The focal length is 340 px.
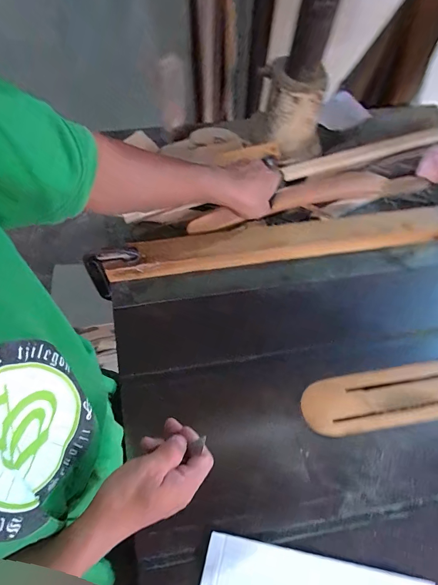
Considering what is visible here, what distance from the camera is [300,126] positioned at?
2.326 feet

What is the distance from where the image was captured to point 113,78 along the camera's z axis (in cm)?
74.3

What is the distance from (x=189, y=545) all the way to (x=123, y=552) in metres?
0.126

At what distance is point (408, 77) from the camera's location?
0.870m

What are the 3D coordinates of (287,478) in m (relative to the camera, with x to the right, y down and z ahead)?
(0.105, 0.284, 0.468)

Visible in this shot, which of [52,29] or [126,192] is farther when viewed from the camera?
[52,29]

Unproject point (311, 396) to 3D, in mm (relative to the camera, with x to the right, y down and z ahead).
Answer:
(150, 175, 530)

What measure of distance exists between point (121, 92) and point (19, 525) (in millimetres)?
763

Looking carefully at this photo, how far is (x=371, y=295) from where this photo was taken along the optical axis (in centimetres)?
62.9

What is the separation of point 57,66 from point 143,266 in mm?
452

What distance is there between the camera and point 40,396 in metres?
0.278

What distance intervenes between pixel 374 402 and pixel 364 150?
0.481 metres

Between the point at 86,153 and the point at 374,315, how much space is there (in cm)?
50.4

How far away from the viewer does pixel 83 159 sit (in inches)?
16.48

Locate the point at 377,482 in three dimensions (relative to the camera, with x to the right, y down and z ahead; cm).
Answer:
(24.2, 29.2, 47.2)

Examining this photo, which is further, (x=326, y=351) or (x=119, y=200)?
(x=326, y=351)

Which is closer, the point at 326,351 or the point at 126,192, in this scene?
the point at 126,192

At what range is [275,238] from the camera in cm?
62.9

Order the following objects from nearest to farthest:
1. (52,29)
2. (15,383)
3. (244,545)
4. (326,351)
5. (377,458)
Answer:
1. (15,383)
2. (244,545)
3. (377,458)
4. (326,351)
5. (52,29)

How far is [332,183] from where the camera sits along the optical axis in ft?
2.333

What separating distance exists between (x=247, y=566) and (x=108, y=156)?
0.564 m

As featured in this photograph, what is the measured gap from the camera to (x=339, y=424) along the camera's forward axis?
1.676 feet

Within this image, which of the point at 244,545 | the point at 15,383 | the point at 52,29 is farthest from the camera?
the point at 52,29
